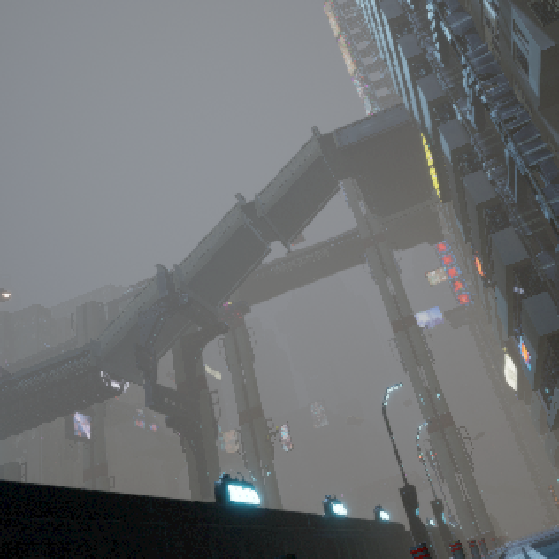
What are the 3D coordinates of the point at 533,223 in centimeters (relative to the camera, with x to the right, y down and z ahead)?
(950, -209, 1994)

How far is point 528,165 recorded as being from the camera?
52.2 feet

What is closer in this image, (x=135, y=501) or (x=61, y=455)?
(x=135, y=501)

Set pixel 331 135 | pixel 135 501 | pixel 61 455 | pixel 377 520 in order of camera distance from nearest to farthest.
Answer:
pixel 135 501
pixel 377 520
pixel 331 135
pixel 61 455

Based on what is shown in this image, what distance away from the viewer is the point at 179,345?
43696mm

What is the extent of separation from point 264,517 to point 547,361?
15929 millimetres

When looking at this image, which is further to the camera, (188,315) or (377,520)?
(188,315)

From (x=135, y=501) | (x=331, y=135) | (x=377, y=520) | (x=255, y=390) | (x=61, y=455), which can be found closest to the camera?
(x=135, y=501)

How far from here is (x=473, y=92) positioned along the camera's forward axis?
66.1 feet

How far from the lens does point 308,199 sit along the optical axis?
136ft

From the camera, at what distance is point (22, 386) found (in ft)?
132

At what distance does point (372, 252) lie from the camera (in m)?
52.9

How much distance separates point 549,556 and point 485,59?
1584cm

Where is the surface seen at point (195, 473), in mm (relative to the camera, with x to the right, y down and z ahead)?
(-5289, 12801, 39219)

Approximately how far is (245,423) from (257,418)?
121cm

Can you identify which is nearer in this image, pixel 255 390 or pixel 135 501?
pixel 135 501

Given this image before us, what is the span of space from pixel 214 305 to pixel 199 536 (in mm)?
34852

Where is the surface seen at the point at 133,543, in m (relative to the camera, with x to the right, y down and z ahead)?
(-1.52, 2.84, 6.48)

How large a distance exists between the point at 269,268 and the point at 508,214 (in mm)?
38406

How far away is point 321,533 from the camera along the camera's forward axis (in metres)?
12.3

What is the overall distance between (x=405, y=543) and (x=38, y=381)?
2815cm

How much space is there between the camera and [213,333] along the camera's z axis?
42.1 metres

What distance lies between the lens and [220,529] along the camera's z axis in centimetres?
834
